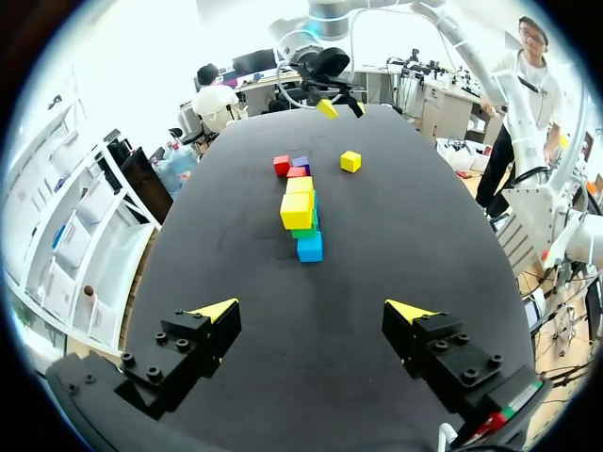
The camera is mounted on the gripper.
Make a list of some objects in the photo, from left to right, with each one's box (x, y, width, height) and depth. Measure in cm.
1. office chair: [201, 105, 47, 30], 166.4 cm
2. red cube: [273, 155, 18, 21], 38.4 cm
3. yellow cube: [280, 193, 33, 37], 20.9 cm
4. yellow cube: [285, 176, 30, 33], 23.4 cm
5. red cube: [286, 167, 20, 11], 35.3 cm
6. green cube: [291, 208, 27, 31], 24.5 cm
7. purple cube: [292, 156, 19, 20], 37.3 cm
8. blue cube: [297, 232, 26, 31], 24.8 cm
9. yellow cube: [340, 151, 21, 22], 36.5 cm

